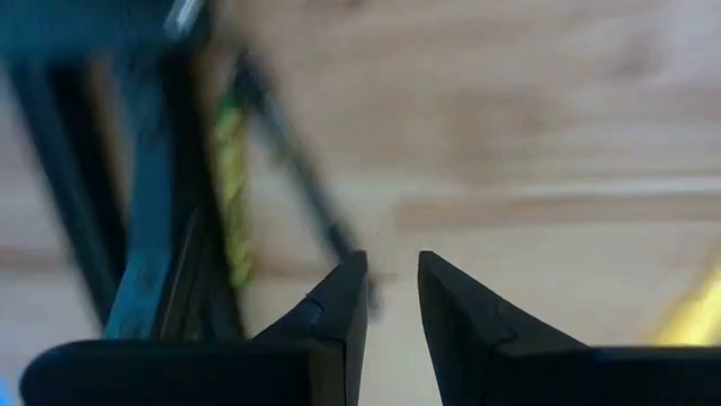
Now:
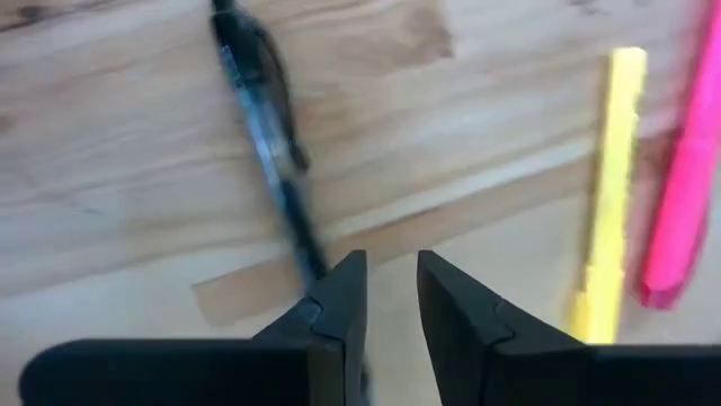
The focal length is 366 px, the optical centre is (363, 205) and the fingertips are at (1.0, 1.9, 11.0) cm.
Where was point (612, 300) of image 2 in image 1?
[717, 310]
